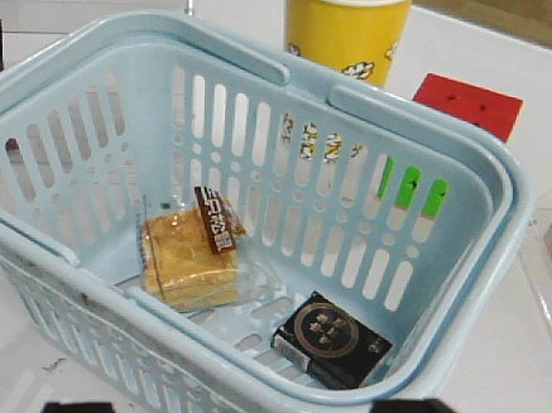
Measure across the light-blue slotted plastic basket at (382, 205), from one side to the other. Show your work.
Actual size ≈ 25.5 cm
Edge pixels: (104, 376), (307, 62)
Apparent size = √((307 − 104)² + (376 − 62)²) = 374 px
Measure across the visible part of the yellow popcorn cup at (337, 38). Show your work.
Actual size ≈ 9.8 cm
Edge pixels: (284, 38), (399, 38)
Apparent size = 399 − 284 = 115 px
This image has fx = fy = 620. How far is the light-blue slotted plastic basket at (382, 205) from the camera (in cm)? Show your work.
Distance = focal length × actual size / apparent size = 620 × 25.5 / 374 = 42.3 cm
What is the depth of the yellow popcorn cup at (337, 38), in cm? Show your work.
Distance = focal length × actual size / apparent size = 620 × 9.8 / 115 = 52.8 cm
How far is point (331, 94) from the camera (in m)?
0.40
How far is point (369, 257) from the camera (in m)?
0.46
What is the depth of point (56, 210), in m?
0.46
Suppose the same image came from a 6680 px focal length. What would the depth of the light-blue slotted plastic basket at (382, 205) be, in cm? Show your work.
Distance = focal length × actual size / apparent size = 6680 × 25.5 / 374 = 455.5 cm
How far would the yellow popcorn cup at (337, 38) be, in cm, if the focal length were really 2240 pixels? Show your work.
Distance = focal length × actual size / apparent size = 2240 × 9.8 / 115 = 190.9 cm
